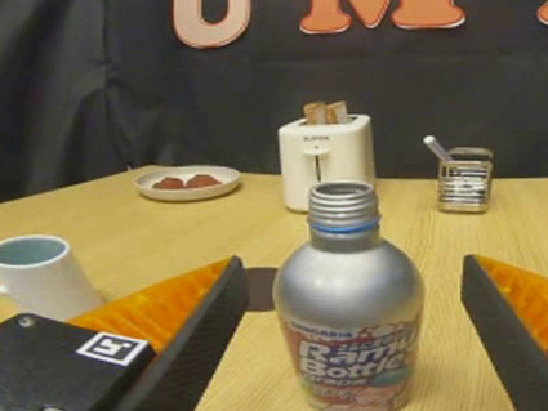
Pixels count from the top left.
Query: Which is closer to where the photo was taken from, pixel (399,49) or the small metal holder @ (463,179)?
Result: The small metal holder @ (463,179).
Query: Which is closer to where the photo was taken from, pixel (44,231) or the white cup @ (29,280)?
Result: The white cup @ (29,280).
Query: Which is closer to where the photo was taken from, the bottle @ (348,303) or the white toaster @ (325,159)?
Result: The bottle.
